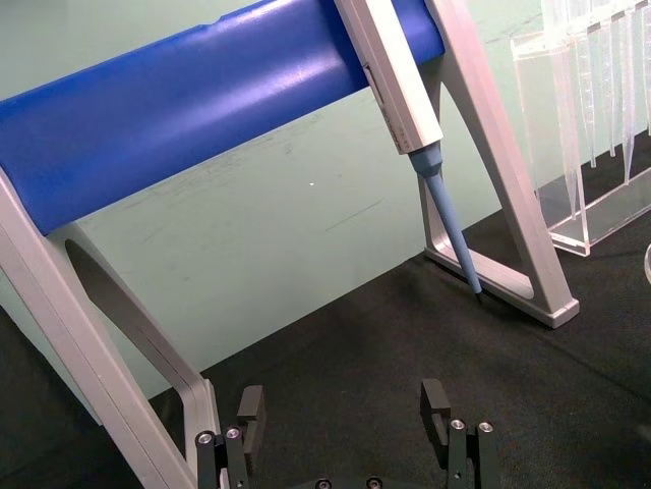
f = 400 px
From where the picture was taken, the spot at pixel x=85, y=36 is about 21.0 inches away.
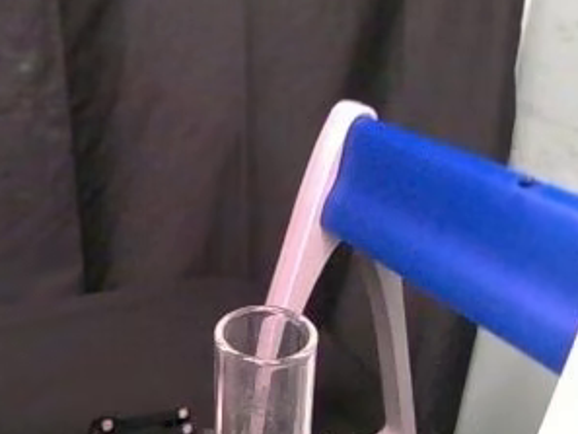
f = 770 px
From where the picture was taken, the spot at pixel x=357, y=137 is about 17.7 inches away.
